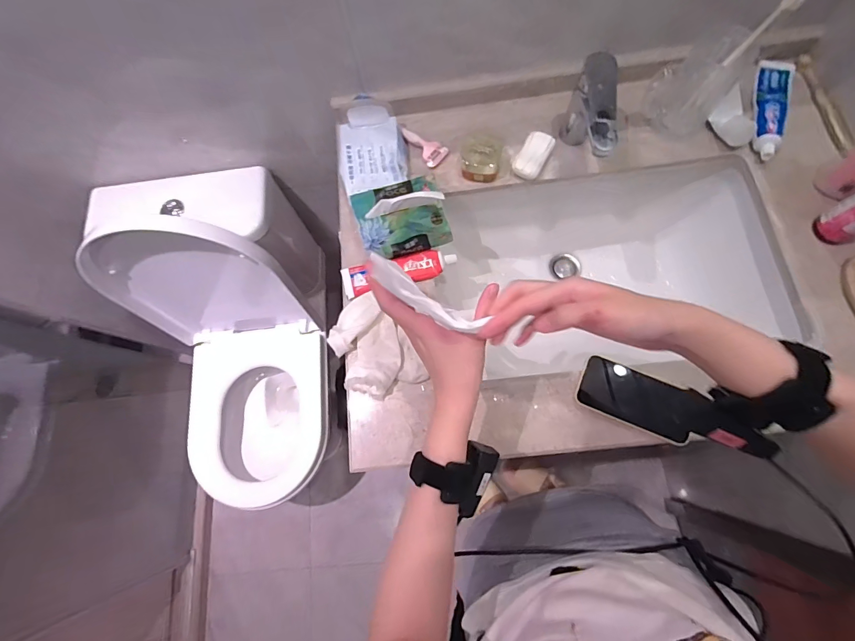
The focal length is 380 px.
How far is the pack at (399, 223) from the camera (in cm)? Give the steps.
Edge pixels: (359, 230), (443, 206)
Real size ≈ 12.8 cm
Apparent size = √((443 - 359)² + (230 - 206)²) = 87 px
Distance = focal length · real size / apparent size = 380 · 12.8 / 87 = 55.9 cm
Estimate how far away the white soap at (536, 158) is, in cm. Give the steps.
Edge pixels: (544, 132), (520, 178)
Real size ≈ 8.3 cm
Apparent size = √((544 - 520)² + (178 - 132)²) = 52 px
Distance = focal length · real size / apparent size = 380 · 8.3 / 52 = 60.7 cm
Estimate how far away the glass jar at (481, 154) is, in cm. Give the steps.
Edge pixels: (481, 132), (481, 182)
Real size ≈ 8.0 cm
Apparent size = 182 - 132 = 50 px
Distance = focal length · real size / apparent size = 380 · 8.0 / 50 = 60.8 cm
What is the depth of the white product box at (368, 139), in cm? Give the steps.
Edge pixels: (363, 95), (363, 192)
Real size ≈ 15.9 cm
Apparent size = 192 - 95 = 97 px
Distance = focal length · real size / apparent size = 380 · 15.9 / 97 = 62.3 cm
